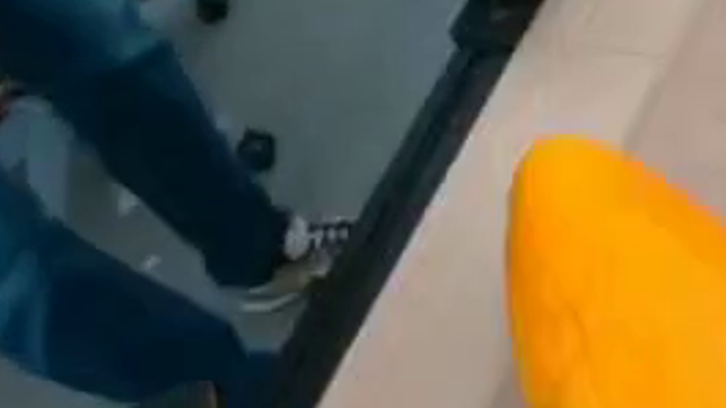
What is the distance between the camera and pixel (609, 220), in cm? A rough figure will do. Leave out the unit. 16
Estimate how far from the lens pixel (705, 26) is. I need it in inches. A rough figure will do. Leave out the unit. 9
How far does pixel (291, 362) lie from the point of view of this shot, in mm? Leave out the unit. 244
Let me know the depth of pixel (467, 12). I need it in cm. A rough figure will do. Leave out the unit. 28
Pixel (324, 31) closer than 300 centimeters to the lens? yes
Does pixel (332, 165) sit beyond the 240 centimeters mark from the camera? no
